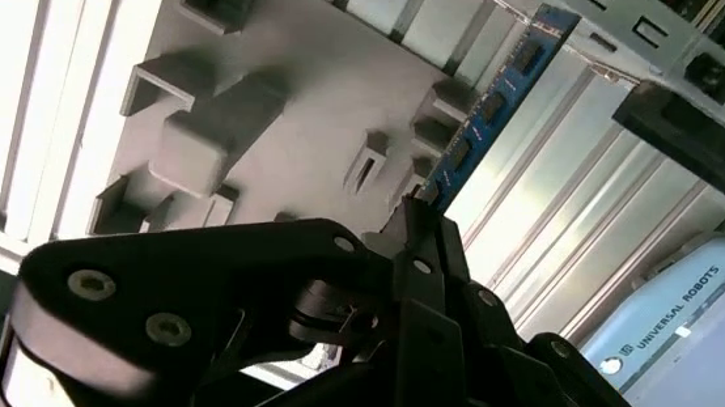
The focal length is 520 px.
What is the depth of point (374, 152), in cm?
33.1
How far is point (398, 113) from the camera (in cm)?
34.2
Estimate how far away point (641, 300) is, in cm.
36.8
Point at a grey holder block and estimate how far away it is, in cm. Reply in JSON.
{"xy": [177, 75], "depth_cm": 31.0}
